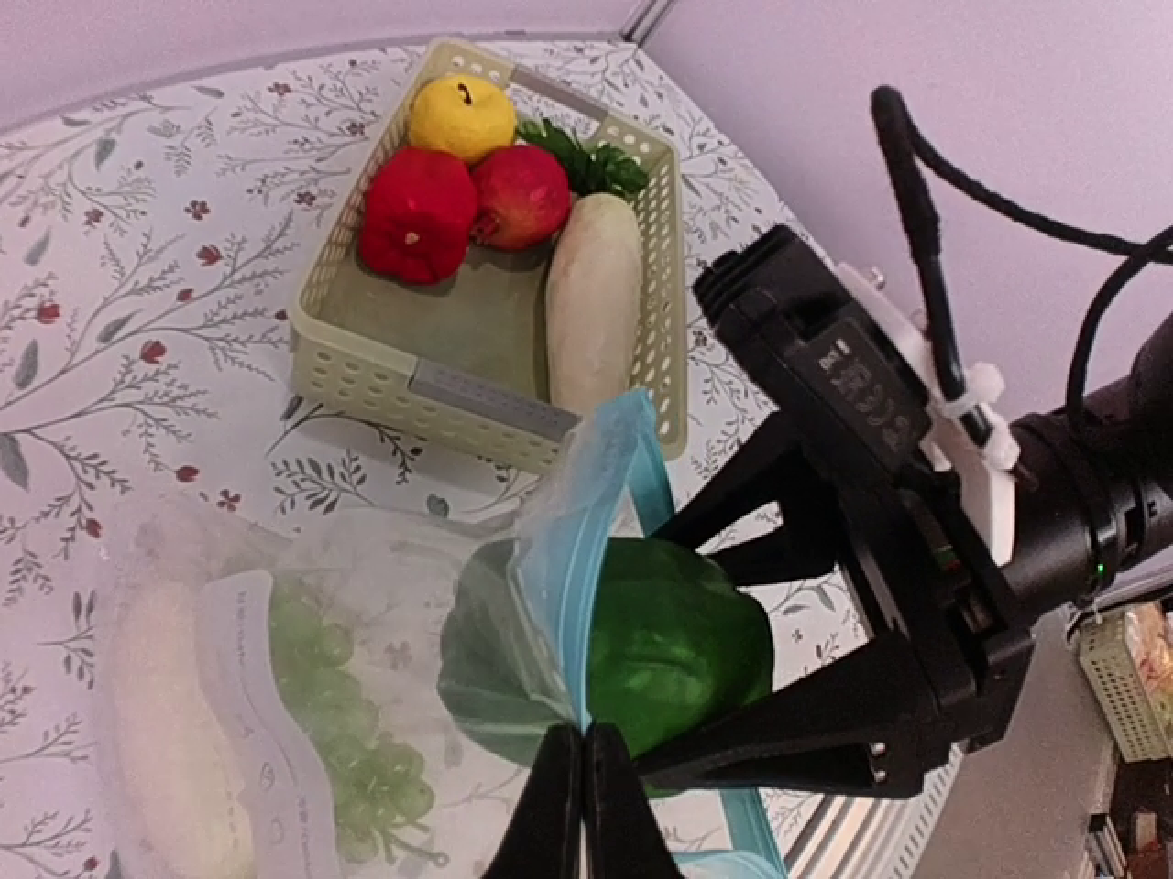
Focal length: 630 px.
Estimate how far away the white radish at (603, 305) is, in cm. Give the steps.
True size ≈ 5.7 cm
Edges: (547, 301), (639, 308)
Size in pixels = sqrt((639 - 547)^2 + (308 - 301)^2) = 92 px
Distance from the camera = focal length * true size / size in pixels = 630 * 5.7 / 92 = 39.0 cm
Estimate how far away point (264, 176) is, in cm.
36.4
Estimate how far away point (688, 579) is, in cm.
16.2
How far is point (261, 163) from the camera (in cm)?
36.7
